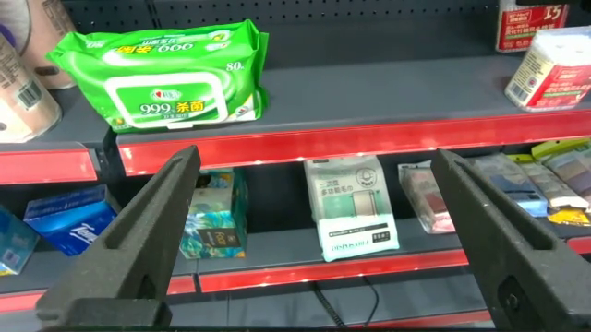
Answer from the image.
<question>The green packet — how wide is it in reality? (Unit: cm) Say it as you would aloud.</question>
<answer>eleven centimetres</answer>
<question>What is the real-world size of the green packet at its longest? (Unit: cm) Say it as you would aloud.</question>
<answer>nineteen centimetres</answer>
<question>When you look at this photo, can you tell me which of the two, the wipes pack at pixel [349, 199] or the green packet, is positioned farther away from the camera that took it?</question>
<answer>the wipes pack</answer>
